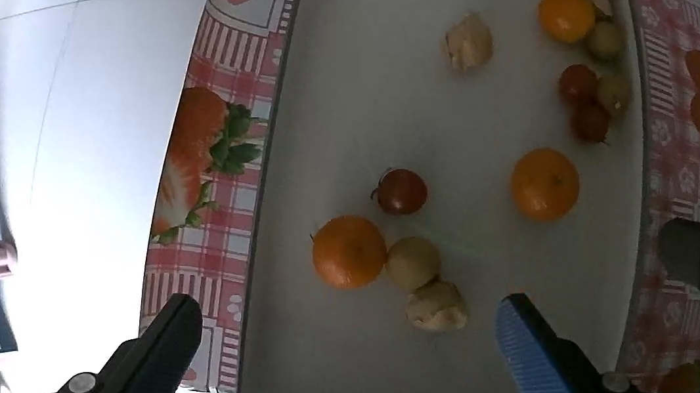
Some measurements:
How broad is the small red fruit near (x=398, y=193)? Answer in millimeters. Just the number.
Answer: 24
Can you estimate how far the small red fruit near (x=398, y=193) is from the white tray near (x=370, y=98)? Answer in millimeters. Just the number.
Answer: 59
